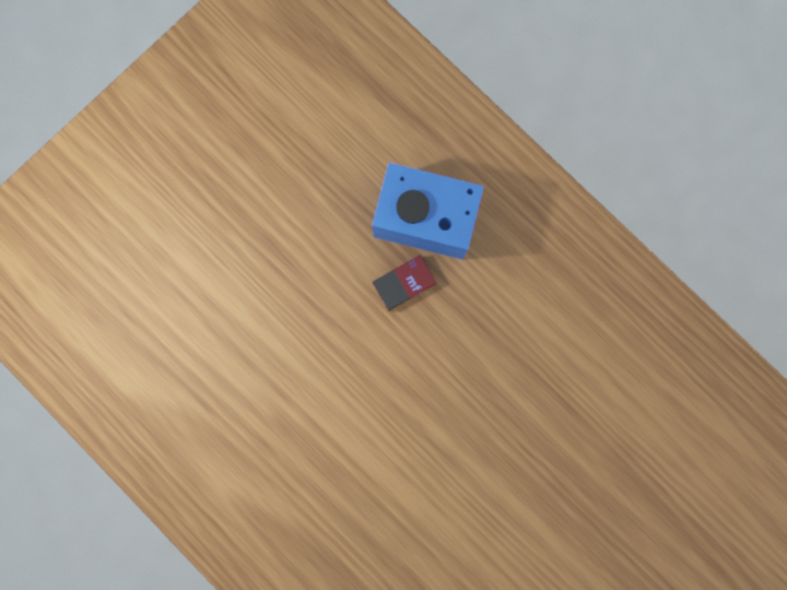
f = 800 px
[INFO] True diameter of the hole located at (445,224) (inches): 0.6
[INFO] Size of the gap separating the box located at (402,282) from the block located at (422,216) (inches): 0.4
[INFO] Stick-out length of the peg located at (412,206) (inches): 0.3
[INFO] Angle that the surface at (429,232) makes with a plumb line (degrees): 89
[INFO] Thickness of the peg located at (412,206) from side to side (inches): 1.5
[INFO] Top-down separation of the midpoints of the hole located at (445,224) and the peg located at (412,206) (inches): 1.6
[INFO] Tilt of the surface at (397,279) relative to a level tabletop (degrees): 0
